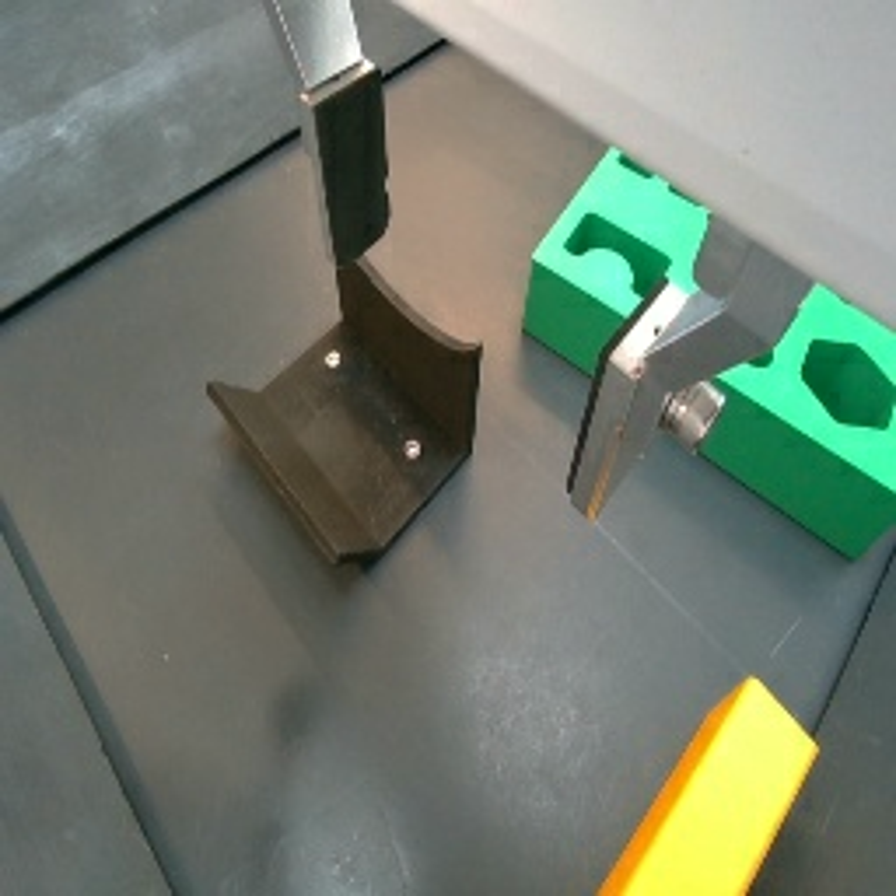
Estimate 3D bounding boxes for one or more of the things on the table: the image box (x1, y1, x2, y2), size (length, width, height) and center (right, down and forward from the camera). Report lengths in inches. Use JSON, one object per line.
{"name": "black plastic bracket", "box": [206, 262, 483, 564], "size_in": [4.6, 4.1, 2.4], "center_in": [-2.4, -0.7, 12.5]}

